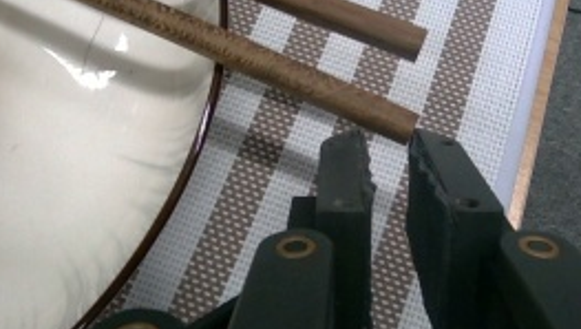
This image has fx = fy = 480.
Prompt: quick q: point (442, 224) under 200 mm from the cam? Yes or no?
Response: Yes

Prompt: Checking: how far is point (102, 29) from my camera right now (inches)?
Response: About 5.5 in

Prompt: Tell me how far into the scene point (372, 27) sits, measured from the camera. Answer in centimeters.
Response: About 10.1 cm

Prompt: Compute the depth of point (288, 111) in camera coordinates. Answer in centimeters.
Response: About 14.0 cm

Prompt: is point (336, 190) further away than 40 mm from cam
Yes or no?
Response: Yes

